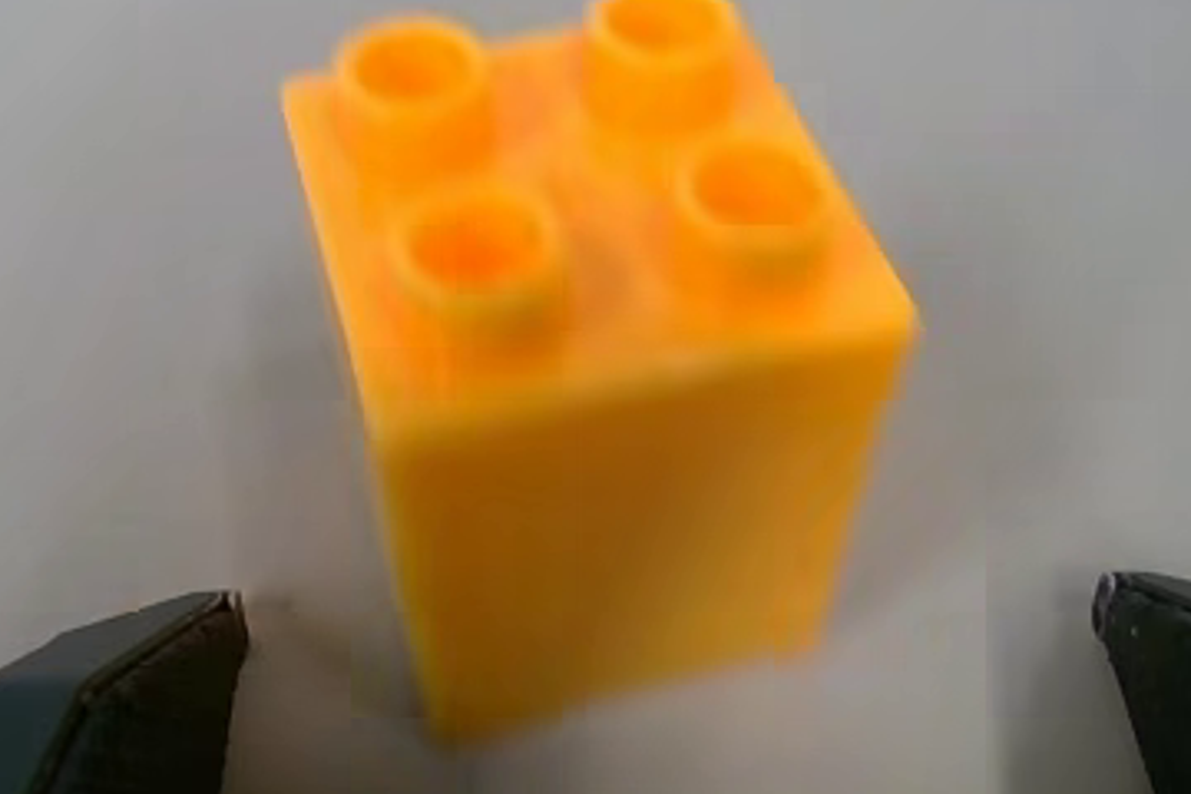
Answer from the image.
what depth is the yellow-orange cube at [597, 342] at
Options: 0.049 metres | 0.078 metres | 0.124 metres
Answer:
0.078 metres
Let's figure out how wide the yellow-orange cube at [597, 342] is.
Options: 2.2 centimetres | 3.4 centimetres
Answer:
3.4 centimetres
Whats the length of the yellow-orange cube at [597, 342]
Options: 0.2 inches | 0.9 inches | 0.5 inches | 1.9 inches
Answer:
1.9 inches
